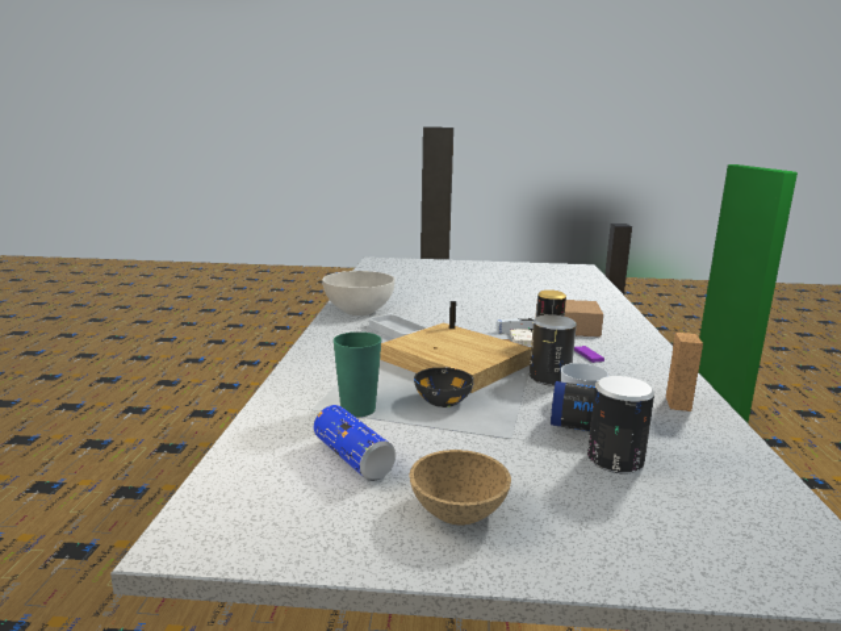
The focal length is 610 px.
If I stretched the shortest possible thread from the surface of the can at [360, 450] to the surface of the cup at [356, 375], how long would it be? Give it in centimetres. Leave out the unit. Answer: 5.0
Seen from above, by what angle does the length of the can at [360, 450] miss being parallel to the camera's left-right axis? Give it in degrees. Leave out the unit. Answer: 54
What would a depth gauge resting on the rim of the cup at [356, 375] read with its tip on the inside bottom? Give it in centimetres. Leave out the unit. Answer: 11.1
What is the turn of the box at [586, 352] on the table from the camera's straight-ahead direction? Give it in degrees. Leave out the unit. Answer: 16
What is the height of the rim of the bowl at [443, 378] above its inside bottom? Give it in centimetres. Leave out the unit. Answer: 3.3
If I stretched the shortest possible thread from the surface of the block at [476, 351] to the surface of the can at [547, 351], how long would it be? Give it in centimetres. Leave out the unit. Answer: 2.3
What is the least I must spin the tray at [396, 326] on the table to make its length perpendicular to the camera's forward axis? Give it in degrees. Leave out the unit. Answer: 51
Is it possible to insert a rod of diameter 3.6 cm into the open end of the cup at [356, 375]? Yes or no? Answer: yes
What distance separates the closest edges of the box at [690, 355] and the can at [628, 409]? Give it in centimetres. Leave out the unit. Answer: 17.7
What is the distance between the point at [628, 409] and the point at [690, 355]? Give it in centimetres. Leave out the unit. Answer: 25.3
